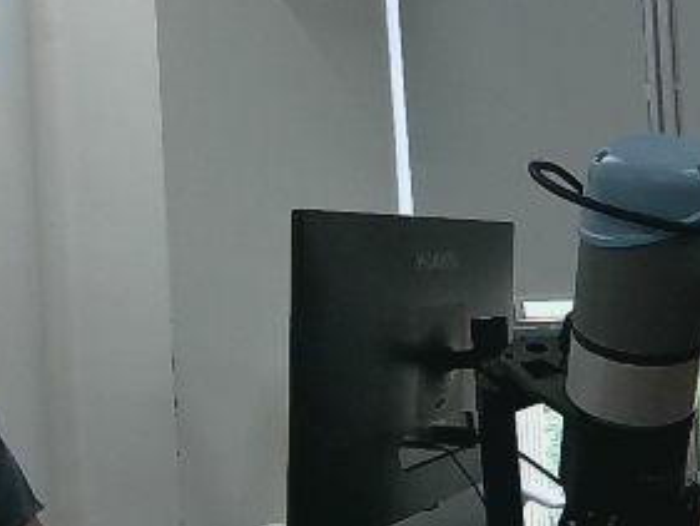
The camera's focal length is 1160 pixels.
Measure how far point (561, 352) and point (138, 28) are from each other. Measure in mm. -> About 1836 mm.
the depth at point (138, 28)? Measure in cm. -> About 238.3 cm.
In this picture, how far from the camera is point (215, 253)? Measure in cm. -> About 243.6 cm.
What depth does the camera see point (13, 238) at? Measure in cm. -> About 250.9 cm.
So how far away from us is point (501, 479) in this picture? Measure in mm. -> About 1195 mm.
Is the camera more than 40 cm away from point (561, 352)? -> Yes.
